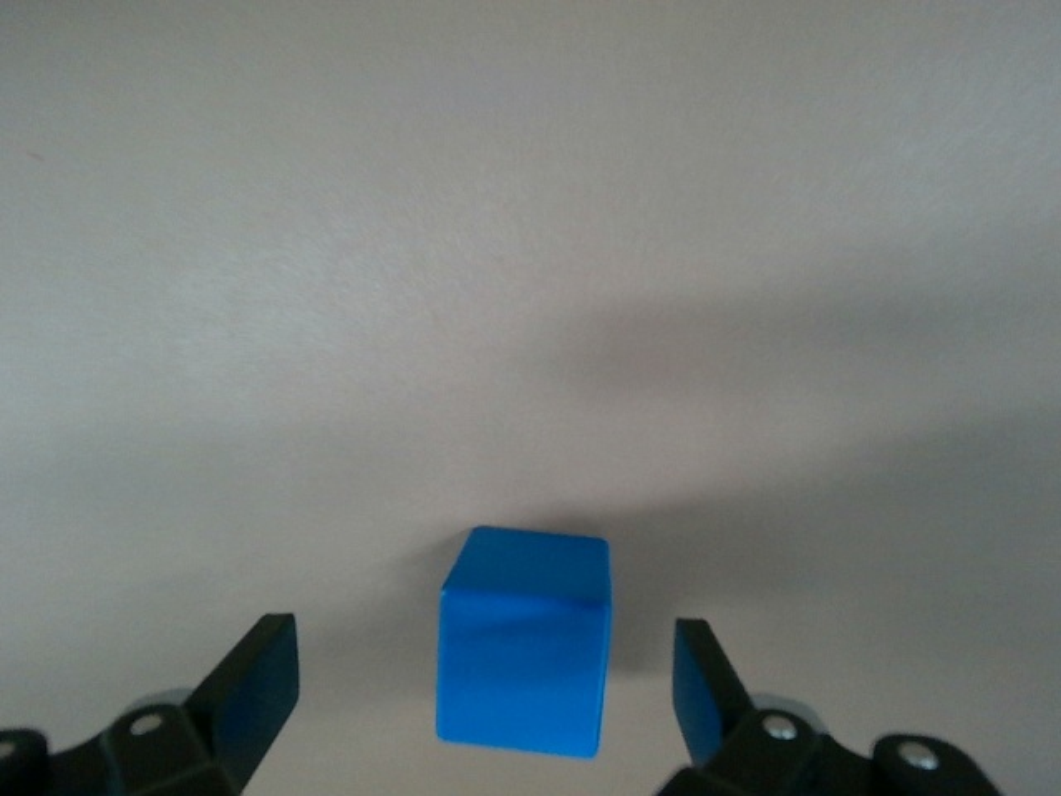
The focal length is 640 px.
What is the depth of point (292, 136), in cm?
21.3
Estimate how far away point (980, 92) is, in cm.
19.2
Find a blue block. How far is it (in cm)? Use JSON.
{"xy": [526, 644], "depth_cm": 18.1}
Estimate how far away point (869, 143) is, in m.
0.197
